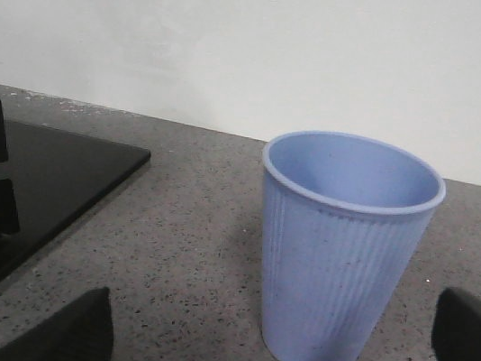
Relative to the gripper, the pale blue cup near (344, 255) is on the right.
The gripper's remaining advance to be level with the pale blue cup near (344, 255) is 2 in.
